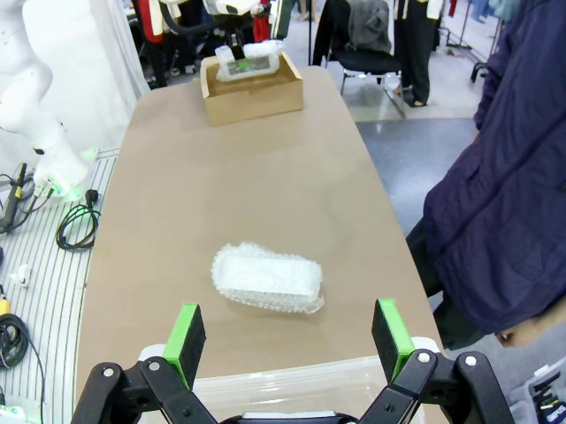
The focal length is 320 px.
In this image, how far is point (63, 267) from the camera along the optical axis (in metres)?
0.698

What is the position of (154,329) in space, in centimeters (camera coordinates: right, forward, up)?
(-20.8, 46.9, -18.0)

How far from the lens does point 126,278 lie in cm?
52.7

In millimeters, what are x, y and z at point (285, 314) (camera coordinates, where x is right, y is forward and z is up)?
(3, 481, -148)

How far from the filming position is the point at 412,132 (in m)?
2.132

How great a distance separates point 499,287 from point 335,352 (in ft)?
1.038

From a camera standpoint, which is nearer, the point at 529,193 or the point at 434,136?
the point at 529,193

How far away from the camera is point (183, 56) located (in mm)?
2661

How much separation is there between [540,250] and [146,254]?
672mm

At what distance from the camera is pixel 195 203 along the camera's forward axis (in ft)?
2.044

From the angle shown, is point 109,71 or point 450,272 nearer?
point 450,272

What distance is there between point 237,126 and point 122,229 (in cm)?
36.7

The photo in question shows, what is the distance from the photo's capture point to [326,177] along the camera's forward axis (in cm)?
64.9

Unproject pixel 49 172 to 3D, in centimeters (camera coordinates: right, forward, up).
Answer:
(-69.8, 77.9, 13.6)

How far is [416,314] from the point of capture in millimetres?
465

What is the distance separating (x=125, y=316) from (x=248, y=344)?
22.0 cm

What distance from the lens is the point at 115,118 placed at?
6.063 feet

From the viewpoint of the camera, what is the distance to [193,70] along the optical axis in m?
2.750

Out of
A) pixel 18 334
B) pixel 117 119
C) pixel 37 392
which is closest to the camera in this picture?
pixel 37 392

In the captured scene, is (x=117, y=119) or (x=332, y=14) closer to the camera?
(x=117, y=119)

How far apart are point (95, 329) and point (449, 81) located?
3.245 meters

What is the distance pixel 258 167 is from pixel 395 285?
1.205 feet

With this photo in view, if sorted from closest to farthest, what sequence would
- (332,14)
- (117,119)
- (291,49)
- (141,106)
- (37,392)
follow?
(37,392) → (141,106) → (117,119) → (332,14) → (291,49)
